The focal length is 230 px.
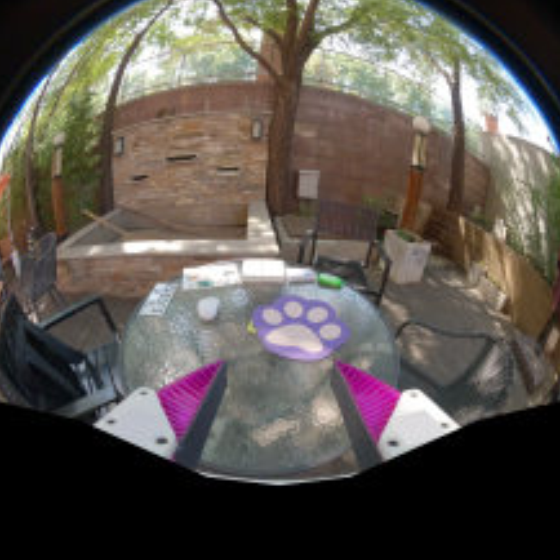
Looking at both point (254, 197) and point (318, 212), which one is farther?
point (254, 197)

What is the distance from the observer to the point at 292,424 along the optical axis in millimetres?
365

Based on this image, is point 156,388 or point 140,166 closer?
point 156,388

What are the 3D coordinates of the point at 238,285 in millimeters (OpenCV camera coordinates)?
(-142, 18, 772)

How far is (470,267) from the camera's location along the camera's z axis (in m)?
2.69

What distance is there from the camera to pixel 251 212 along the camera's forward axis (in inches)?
101.03

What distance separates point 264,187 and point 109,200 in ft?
8.84

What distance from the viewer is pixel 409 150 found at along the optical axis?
3.19 metres

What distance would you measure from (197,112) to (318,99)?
6.342ft

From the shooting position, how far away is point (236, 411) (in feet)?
1.25

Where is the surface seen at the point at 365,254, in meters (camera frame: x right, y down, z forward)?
(1.085, -0.330, 2.729)

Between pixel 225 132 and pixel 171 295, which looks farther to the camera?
pixel 225 132

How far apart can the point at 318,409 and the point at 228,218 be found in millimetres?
3252

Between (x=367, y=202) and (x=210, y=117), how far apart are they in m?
3.01

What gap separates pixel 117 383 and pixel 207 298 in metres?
0.54

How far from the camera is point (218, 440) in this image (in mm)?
321

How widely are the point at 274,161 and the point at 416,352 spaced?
113.12 inches

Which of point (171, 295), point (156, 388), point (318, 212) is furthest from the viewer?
point (318, 212)

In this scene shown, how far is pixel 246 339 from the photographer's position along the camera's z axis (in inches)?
22.14

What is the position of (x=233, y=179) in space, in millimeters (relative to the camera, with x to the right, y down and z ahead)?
(-685, -1489, 3062)

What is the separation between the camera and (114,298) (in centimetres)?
174.7

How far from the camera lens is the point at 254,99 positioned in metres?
2.59

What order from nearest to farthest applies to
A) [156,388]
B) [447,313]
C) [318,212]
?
[156,388] < [318,212] < [447,313]
